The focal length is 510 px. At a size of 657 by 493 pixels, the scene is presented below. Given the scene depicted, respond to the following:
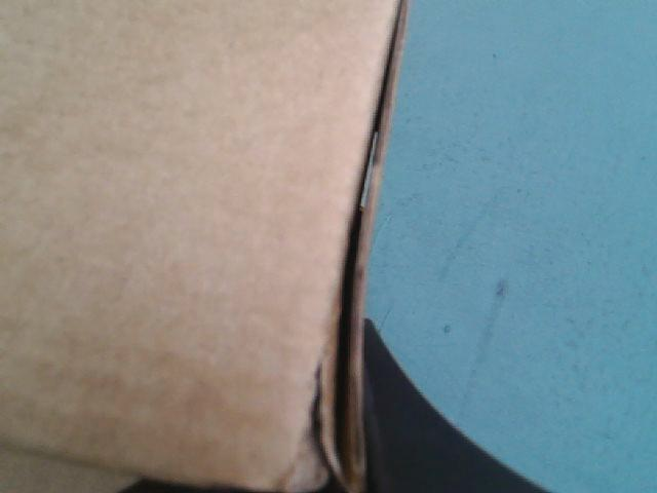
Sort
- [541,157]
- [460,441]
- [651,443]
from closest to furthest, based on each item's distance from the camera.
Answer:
1. [460,441]
2. [651,443]
3. [541,157]

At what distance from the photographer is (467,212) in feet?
0.950

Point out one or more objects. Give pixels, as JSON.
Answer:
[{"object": "box", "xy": [176, 205]}]

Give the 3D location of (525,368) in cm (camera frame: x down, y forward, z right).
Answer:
(7.6, 26.6, 10.3)

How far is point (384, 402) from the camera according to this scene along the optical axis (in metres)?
0.083

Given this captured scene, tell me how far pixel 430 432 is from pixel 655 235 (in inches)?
10.79

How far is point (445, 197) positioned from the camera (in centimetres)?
29.1

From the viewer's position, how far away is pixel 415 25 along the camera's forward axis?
32.0 cm

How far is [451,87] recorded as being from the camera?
310 mm

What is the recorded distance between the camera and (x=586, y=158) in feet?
0.986

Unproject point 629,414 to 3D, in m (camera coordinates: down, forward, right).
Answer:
(0.098, 0.261, 0.155)

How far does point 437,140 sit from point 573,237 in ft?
0.307

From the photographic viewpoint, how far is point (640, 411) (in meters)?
0.262

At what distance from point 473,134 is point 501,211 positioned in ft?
0.162

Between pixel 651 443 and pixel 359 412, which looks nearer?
pixel 359 412

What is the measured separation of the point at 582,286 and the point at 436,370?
0.094m

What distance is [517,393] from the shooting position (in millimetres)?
263

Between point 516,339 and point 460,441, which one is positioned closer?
point 460,441
